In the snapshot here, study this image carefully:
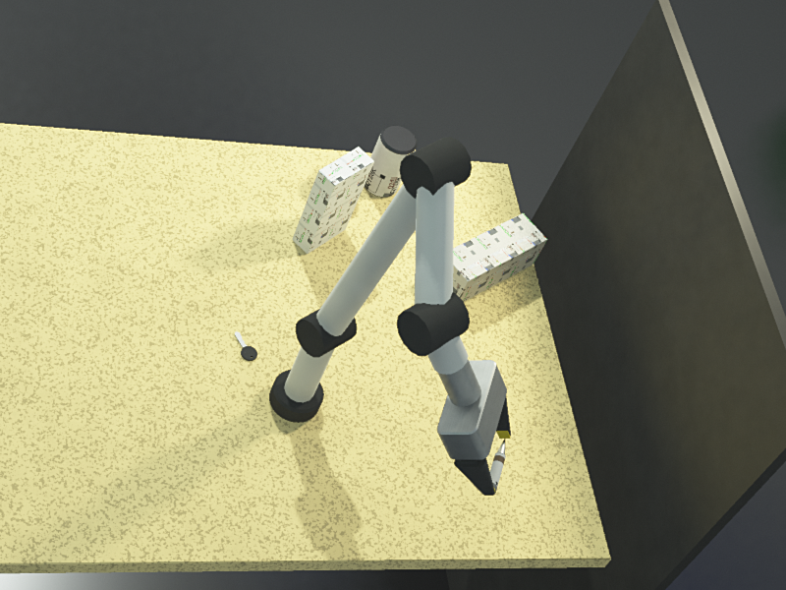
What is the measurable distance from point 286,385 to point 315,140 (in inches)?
69.77

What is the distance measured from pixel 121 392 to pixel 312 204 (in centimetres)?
45.0

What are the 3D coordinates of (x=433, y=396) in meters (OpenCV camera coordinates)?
(0.066, 0.164, 2.507)

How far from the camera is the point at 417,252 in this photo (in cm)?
192.2

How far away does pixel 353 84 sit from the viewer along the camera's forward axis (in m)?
4.233

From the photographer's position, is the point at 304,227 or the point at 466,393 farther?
the point at 304,227

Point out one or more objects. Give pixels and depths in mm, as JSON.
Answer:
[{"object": "box", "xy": [332, 200], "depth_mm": 2513}]

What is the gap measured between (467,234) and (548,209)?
0.292 m

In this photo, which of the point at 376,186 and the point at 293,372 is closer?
the point at 293,372

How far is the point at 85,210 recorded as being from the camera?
2.526 m

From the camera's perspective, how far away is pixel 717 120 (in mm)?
4595

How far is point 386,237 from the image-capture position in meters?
2.039

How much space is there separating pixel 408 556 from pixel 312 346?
348 millimetres

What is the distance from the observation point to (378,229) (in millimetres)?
2047

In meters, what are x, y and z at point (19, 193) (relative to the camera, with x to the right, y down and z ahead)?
(-0.603, -0.164, 2.508)

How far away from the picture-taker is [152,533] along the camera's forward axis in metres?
2.213

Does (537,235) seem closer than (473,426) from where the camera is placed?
No

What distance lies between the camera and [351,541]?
7.548 ft
